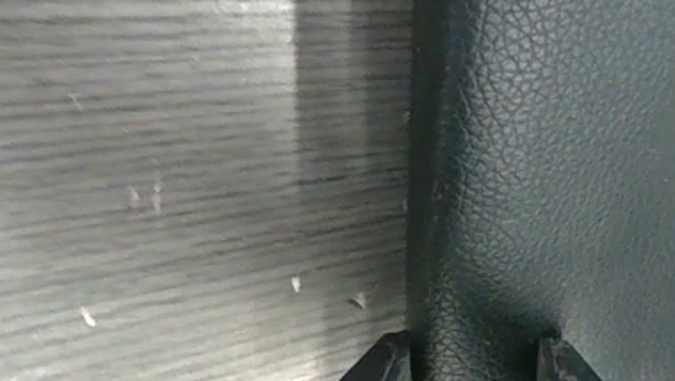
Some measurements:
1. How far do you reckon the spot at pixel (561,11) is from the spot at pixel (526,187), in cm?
3cm
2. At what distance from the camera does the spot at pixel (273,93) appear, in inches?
5in
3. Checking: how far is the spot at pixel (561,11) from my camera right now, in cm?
11cm
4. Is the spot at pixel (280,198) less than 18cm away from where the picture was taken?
yes
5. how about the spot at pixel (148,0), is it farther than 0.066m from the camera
yes
